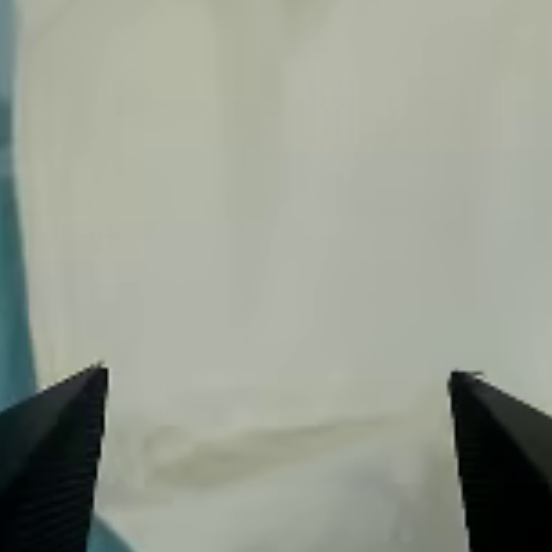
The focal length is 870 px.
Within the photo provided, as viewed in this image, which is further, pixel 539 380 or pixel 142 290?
pixel 539 380

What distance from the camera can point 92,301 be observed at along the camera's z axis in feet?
0.908

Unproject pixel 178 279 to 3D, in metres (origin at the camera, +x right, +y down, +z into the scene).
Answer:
(-0.032, 0.001, 0.289)

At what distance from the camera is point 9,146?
24.1cm

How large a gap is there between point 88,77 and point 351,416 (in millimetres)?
186

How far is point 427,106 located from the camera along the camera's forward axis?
310 mm

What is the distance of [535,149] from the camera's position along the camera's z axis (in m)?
0.347

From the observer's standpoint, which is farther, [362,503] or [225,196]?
[362,503]

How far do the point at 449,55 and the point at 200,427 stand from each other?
0.162 m

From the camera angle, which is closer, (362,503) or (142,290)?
(142,290)

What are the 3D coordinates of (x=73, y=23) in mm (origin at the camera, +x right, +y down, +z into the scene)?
(-55, -69, 235)

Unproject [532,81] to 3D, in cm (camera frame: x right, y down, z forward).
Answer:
(9.8, -7.5, 33.0)

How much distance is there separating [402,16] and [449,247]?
0.327 ft

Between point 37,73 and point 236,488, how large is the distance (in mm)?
186

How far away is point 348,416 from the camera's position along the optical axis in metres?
0.362

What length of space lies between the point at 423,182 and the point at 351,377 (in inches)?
3.33

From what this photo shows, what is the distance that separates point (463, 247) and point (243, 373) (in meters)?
0.105

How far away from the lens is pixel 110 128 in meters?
0.254

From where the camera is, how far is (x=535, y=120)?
34.0cm

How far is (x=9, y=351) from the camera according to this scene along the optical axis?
27.0 cm

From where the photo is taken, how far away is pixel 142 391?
0.302 metres
